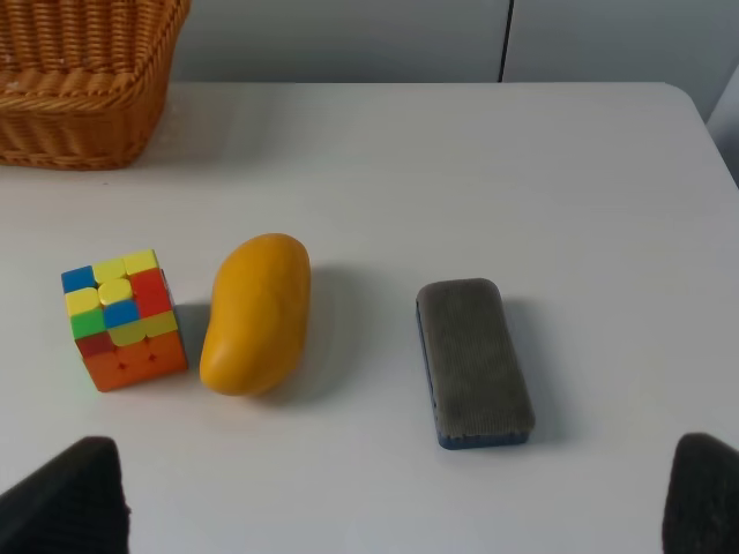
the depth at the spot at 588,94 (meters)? ~0.650 m
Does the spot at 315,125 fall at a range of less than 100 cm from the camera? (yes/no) yes
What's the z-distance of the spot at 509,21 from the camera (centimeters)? ~71.2 cm
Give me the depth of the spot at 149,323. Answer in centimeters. ~40.0 cm
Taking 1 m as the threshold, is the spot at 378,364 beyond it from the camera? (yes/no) no
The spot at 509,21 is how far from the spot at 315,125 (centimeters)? ~24.8 cm
